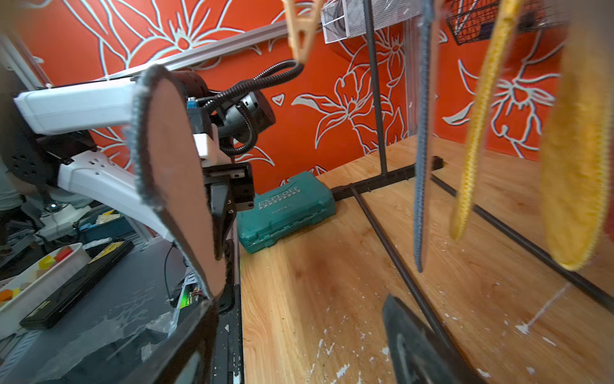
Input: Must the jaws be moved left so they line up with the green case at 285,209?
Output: yes
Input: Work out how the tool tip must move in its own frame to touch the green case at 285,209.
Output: 0.040 m to the left, then 0.189 m down, then 0.381 m forward
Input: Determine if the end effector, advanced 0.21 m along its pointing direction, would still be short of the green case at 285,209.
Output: yes
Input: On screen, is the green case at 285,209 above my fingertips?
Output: yes
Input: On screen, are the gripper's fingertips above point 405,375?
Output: yes
